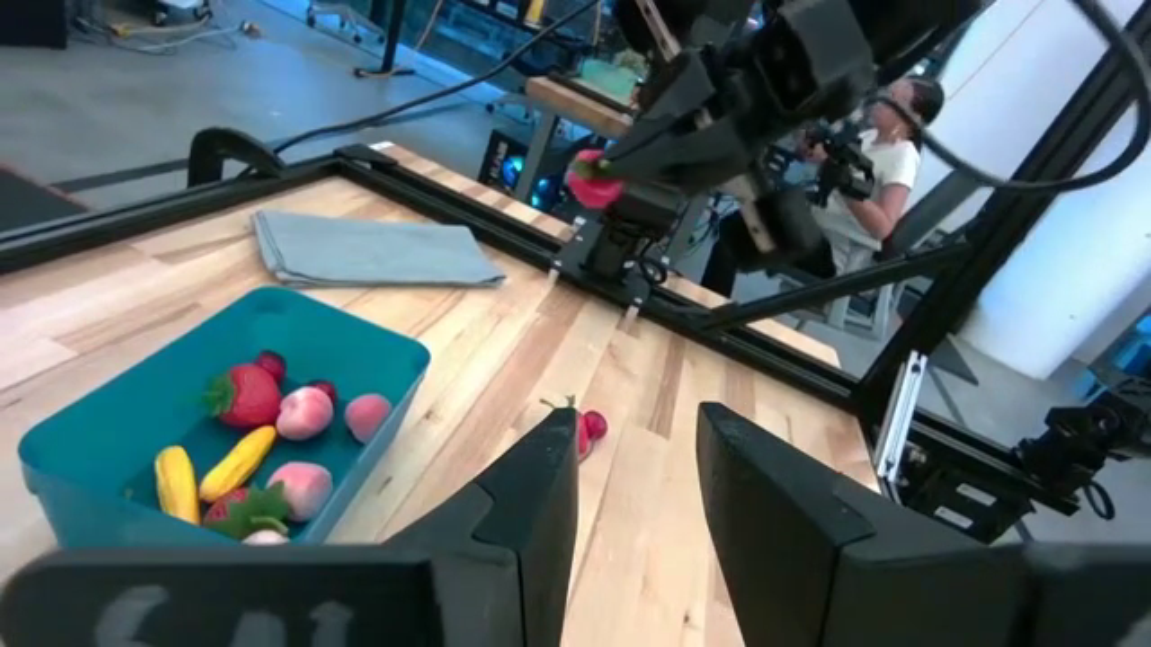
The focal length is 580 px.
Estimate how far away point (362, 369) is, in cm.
41.1
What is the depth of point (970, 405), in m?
3.24
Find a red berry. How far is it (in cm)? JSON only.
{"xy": [594, 419], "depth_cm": 48.6}
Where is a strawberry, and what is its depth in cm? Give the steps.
Location: (241, 396)
Endpoints: (242, 365), (242, 426)
Size in pixels = 426 - 365 = 61 px
Actual size ≈ 3.8 cm
Distance = focal length * actual size / size in pixels = 580 * 3.8 / 61 = 36.1 cm
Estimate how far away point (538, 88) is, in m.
1.91
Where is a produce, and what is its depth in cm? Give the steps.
Location: (234, 469)
Endpoints: (204, 500), (274, 430)
Size in pixels = sqrt((274 - 204)^2 + (500 - 430)^2) = 99 px
Actual size ≈ 5.7 cm
Distance = focal length * actual size / size in pixels = 580 * 5.7 / 99 = 33.4 cm
